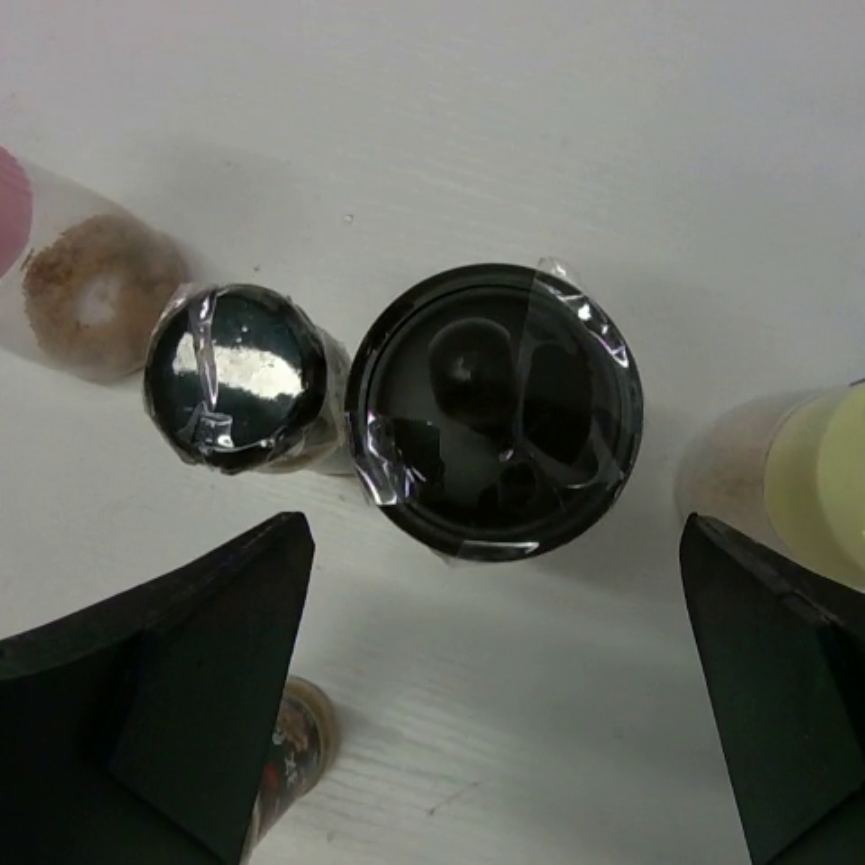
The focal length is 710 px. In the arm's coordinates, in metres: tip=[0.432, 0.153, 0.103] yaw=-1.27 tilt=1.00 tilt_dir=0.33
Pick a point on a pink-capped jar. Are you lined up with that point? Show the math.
Pink-capped jar: pixel (35, 262)
Spot straight below the gripper: (491, 529)
Gap right in the picture ≈ -0.130 m
Gap up in the picture ≈ 0.074 m
Picture right, in the arm's axes = (cos(yaw), sin(yaw)) = (cos(-1.27), sin(-1.27)) = (0.296, -0.955)
Picture up, in the arm's axes = (-sin(yaw), cos(yaw)) = (0.955, 0.296)
Move = gap right × picture right + gap up × picture up = -0.130 × (0.296, -0.955) + 0.074 × (0.955, 0.296) = (0.032, 0.146) m
Target = tip + move = (0.432, 0.153) + (0.032, 0.146) = (0.464, 0.299) m
Distance to move = √(0.032² + 0.146²) = 0.149 m
Lined up (within 0.02 m)? 0.149 ≥ 0.02, so no
